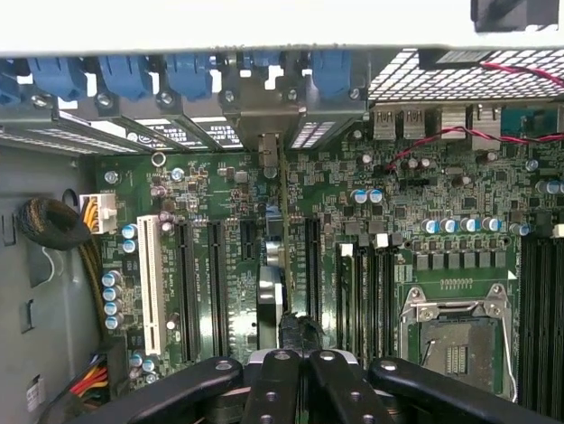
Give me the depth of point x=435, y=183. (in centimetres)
23.0 cm

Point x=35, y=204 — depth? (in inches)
6.5 in

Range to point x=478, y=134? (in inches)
6.4 in

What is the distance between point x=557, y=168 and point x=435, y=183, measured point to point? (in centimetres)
8.3 cm

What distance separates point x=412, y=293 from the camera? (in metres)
0.233 m

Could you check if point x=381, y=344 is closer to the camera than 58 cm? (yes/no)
yes

